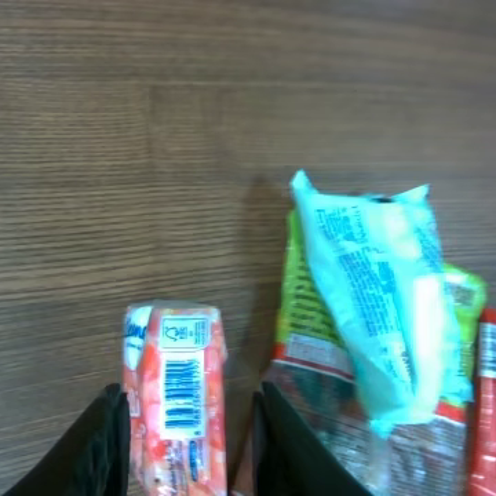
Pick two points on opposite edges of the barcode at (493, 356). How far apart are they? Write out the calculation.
Real span ≈ 3.3 cm
Edge pixels: (493, 324), (493, 378)
Apparent span = 378 - 324 = 54 px
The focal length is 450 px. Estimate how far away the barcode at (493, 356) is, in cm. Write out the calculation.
Depth = focal length × real span / apparent span = 450 × 3.3 / 54 = 27.5 cm
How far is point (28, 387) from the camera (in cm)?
19.1
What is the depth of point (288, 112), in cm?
24.9
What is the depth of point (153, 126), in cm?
22.2
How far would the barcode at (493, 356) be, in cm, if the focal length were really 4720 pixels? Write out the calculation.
Depth = focal length × real span / apparent span = 4720 × 3.3 / 54 = 288.4 cm
